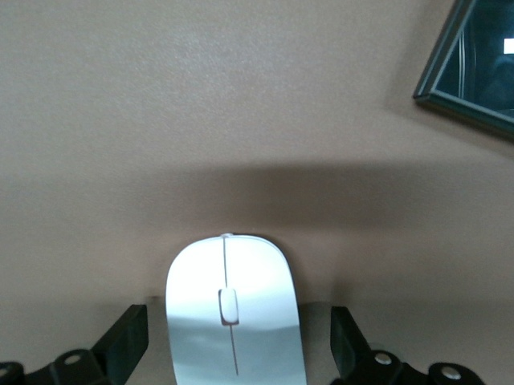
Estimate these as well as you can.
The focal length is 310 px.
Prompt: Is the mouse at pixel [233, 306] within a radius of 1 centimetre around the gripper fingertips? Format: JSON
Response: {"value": false}

